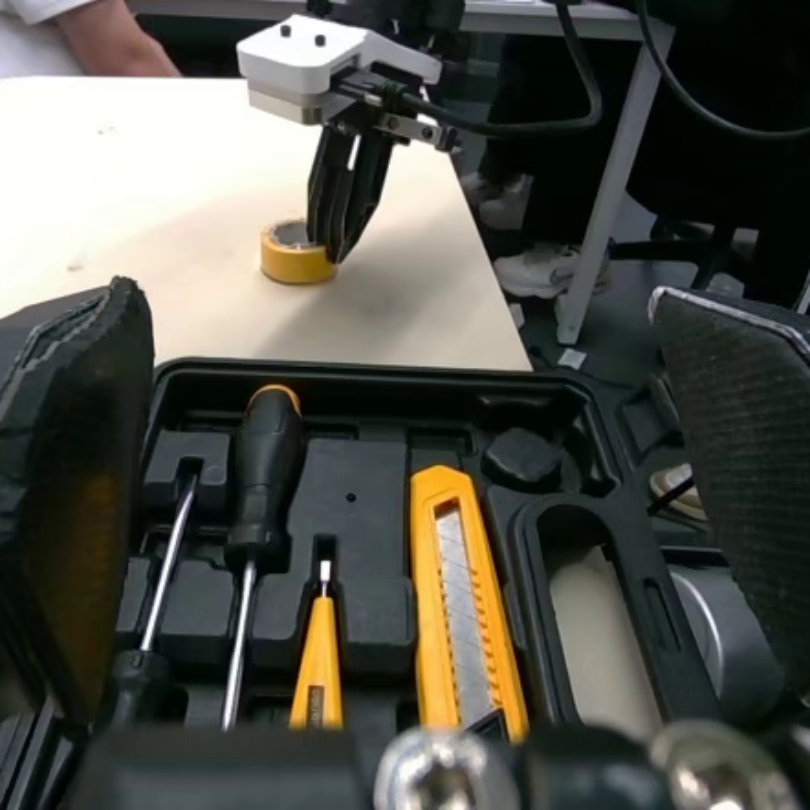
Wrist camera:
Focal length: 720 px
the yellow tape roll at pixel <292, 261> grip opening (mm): 36
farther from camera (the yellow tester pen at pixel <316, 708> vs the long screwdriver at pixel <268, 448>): long screwdriver
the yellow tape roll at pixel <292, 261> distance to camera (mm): 402
